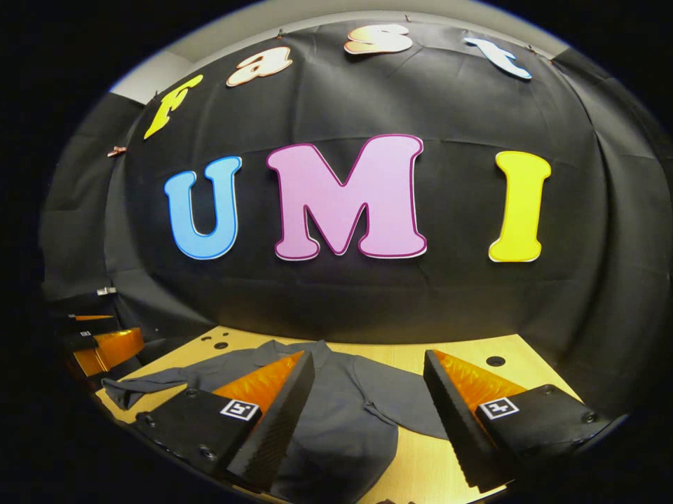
How far from the camera would you say point (x=233, y=226) is? Round it. ~55 cm
How much distance separates the camera from point (x=453, y=125)? Round it. ~39 cm
depth check: point (x=422, y=341) beyond point (x=484, y=239)? Yes
what is distance between point (x=453, y=125) and point (x=233, y=226)
Round it. ~61 cm
Which one is farther, camera-wise: point (x=249, y=237) or point (x=288, y=344)? Point (x=288, y=344)
Distance of point (x=484, y=239) relative to point (x=323, y=127)? Round it. ~48 cm
